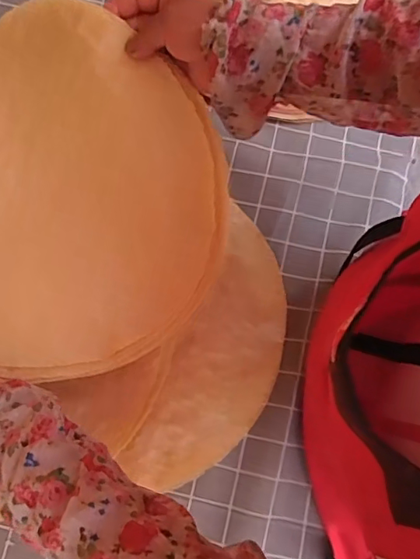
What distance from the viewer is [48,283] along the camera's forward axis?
1.561 feet

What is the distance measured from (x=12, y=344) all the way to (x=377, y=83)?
1.195 feet

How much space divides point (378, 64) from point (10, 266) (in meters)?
0.354

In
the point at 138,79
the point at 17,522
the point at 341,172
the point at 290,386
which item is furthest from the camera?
the point at 341,172

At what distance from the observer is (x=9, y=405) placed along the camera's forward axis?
0.367m

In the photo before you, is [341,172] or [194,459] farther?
[341,172]

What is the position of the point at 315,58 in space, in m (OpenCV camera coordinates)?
(0.074, -0.162, 0.392)

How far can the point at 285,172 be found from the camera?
0.579m

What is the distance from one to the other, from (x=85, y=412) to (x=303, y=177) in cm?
34.0

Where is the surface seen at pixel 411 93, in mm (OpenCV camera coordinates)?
(139, -131, 385)

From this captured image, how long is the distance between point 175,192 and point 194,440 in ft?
0.790

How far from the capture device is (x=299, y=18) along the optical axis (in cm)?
38.7

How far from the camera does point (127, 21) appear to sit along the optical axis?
445mm

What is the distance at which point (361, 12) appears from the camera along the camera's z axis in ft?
1.259

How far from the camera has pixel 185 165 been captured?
18.41 inches

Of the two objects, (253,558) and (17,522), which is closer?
(253,558)

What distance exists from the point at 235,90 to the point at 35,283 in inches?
9.82

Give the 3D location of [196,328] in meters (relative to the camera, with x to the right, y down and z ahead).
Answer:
(-0.018, 0.052, 0.526)

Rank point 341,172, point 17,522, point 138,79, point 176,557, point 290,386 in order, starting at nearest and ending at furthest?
point 176,557
point 17,522
point 138,79
point 290,386
point 341,172

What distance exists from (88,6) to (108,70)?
0.173 ft

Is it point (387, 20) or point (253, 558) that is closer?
point (253, 558)

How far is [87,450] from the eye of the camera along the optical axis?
1.193 ft

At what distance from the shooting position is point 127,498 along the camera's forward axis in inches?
13.00
